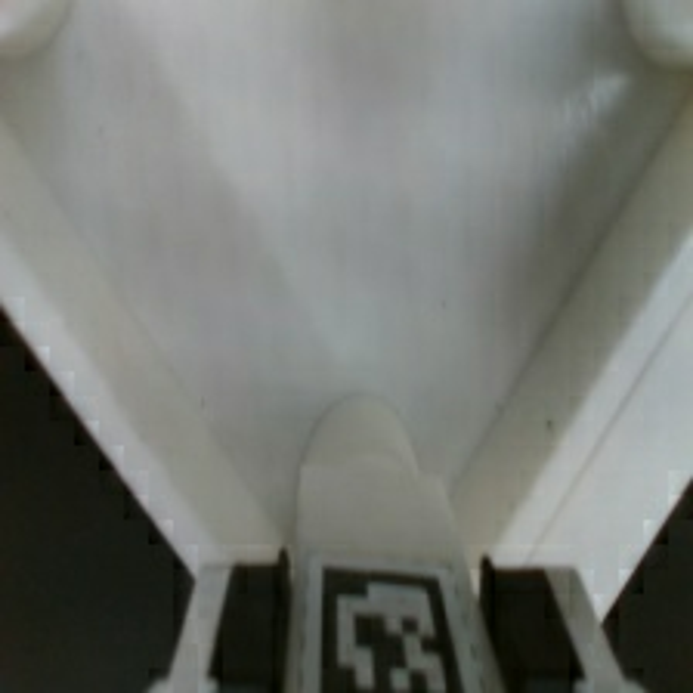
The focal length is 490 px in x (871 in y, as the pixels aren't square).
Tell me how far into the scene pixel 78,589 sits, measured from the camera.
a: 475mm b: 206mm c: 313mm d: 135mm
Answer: d
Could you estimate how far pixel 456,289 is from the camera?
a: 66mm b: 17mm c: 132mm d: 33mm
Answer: c
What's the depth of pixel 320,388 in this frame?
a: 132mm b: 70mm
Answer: a
